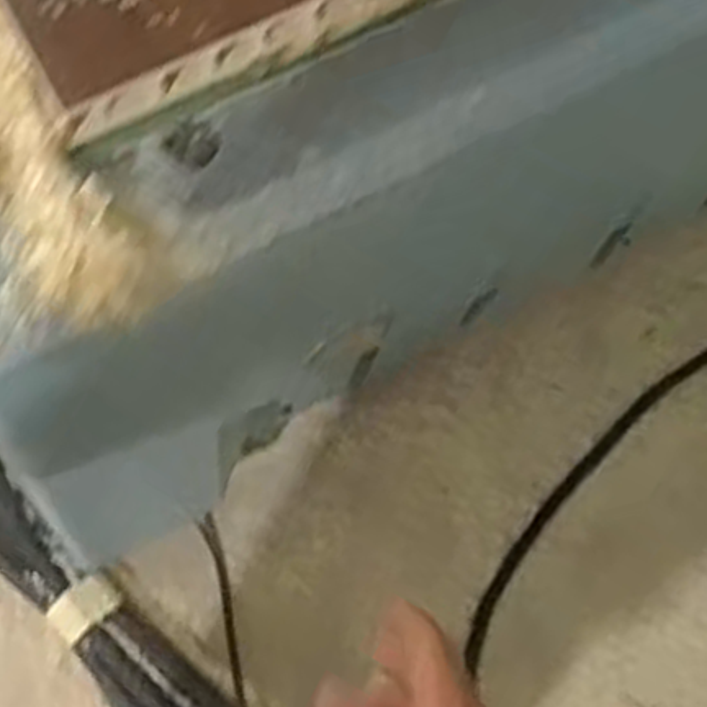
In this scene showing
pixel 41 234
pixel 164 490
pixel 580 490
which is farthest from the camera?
pixel 580 490

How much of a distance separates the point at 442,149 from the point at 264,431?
0.79 meters

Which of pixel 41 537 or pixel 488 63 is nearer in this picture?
pixel 488 63

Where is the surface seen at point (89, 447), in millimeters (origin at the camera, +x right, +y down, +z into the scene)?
(-210, 75, 977)

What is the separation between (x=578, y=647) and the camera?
1.51m

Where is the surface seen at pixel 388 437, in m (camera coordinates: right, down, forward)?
(0.042, 0.106, 1.583)

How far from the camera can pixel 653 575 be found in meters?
1.55

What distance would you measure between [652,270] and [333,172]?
941mm

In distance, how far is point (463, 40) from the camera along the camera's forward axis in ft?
2.88

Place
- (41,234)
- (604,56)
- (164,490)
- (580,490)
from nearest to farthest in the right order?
(41,234) → (604,56) → (164,490) → (580,490)

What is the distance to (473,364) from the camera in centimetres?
162.7

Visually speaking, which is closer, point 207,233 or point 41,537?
point 207,233

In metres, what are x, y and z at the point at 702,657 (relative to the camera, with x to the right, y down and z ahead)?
(0.410, 0.361, 1.530)

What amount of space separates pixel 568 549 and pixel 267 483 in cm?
37.2

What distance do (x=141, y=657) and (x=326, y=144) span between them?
0.83 metres

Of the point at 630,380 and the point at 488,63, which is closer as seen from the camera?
the point at 488,63

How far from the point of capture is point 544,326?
1638 millimetres

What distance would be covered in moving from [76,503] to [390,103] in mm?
725

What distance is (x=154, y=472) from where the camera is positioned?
140.9 cm

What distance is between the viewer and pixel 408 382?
63.41 inches

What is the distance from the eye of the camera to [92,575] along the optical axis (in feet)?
4.65

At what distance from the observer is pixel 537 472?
1578 mm

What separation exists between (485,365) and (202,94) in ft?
2.88
